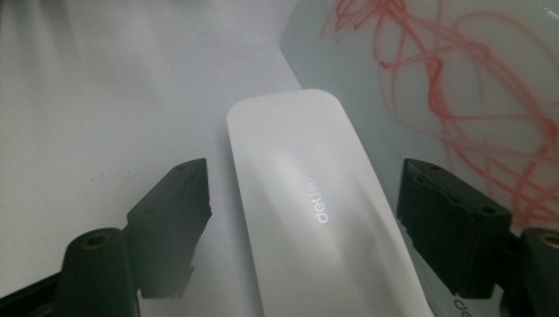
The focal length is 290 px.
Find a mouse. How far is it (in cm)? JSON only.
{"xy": [334, 267], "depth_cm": 10.7}
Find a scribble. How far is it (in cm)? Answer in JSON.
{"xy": [426, 41], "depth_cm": 11.5}
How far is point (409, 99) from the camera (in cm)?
12.5
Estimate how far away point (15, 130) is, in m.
0.166
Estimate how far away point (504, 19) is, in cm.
9.3
